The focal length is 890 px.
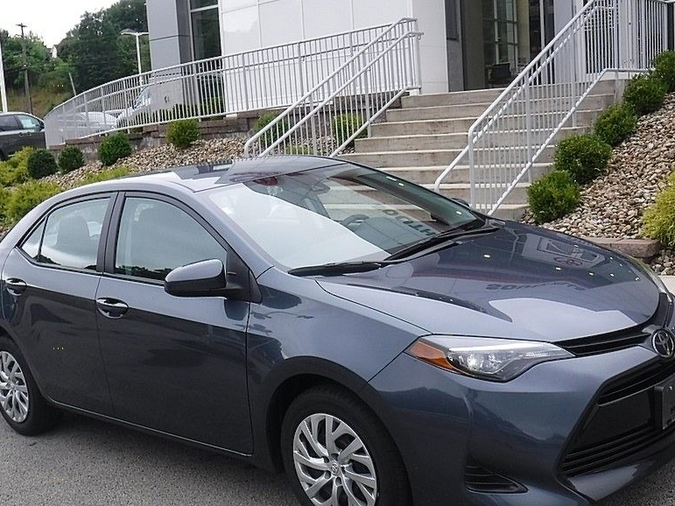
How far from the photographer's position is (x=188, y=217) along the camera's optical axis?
449cm

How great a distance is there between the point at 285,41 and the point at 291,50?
3.80 feet

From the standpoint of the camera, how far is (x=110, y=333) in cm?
462

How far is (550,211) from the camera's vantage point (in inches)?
366

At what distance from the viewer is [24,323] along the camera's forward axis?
5266 millimetres

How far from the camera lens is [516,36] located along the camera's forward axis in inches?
790

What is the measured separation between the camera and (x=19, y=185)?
714 inches

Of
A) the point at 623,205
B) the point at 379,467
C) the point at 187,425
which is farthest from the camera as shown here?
the point at 623,205

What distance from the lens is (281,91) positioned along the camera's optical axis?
689 inches

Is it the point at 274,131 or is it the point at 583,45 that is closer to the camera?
the point at 583,45

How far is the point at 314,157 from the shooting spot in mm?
5354

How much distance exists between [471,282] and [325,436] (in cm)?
91

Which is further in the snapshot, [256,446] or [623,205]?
[623,205]

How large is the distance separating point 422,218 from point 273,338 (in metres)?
1.37

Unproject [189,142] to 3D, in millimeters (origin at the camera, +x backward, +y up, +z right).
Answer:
(-17169, 2139, -2857)

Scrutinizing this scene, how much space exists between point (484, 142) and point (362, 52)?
172 inches

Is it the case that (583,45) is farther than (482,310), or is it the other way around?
(583,45)

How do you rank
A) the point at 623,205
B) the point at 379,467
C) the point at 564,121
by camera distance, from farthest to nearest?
the point at 564,121 > the point at 623,205 > the point at 379,467

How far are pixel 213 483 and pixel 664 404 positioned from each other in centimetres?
230

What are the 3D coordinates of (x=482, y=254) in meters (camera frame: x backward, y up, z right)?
(-4.29, -0.01, 0.70)

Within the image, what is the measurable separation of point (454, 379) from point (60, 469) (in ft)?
8.94

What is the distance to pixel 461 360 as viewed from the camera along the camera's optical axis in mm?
3384

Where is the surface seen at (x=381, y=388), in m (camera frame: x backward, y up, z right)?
(-3.47, -0.53, 0.17)
